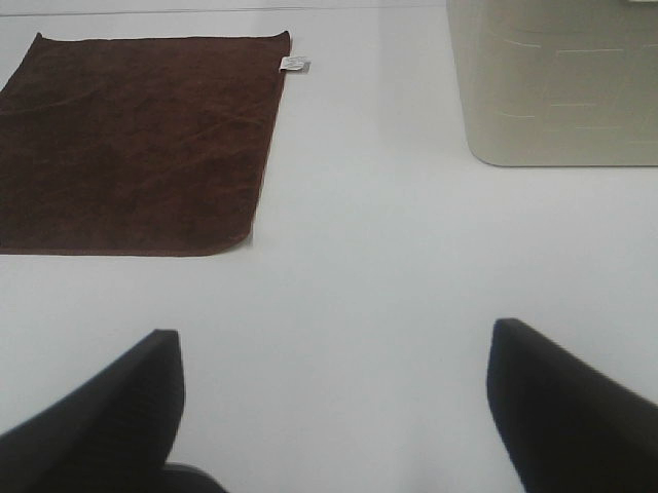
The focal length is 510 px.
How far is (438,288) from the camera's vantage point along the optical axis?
0.401m

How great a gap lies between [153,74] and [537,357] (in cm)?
56.3

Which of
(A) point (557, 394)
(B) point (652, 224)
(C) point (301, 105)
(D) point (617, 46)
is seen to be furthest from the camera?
(C) point (301, 105)

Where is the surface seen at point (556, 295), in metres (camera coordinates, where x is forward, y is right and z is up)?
(0.392, 0.172, -0.050)

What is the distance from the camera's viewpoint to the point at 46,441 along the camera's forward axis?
7.5 centimetres

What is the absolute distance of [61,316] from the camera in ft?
1.306

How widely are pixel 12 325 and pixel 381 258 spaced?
28.9 cm

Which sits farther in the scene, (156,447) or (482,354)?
(482,354)

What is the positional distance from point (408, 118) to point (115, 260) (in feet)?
1.007

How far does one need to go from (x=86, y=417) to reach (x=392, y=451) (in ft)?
0.934

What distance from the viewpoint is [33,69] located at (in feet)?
1.919

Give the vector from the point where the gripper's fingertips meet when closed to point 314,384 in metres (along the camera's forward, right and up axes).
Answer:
(0.239, -0.011, -0.078)

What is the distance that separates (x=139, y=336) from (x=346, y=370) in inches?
6.18

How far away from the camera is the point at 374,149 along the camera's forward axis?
49.8cm

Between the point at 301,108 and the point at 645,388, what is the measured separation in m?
0.384

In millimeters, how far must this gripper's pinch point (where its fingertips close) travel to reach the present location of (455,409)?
255

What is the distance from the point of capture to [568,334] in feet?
1.218

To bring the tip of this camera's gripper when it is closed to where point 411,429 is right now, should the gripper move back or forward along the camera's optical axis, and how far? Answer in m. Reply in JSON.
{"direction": "forward", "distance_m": 0.217}

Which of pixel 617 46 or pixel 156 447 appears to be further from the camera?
pixel 617 46

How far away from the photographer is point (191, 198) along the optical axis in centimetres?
46.4

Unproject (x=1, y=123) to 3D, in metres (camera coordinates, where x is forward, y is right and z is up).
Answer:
(0.529, -0.334, 0.107)

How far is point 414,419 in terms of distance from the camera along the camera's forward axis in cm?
34.2

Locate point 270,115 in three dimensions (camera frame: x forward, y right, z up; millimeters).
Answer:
(527, -60, 116)

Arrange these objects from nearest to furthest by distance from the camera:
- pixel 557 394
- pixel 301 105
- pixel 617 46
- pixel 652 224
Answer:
pixel 557 394
pixel 617 46
pixel 652 224
pixel 301 105

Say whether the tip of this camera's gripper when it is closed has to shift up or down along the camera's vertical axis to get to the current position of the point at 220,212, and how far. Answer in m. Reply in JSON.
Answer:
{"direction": "up", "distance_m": 0.046}

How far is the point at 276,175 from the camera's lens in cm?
48.1
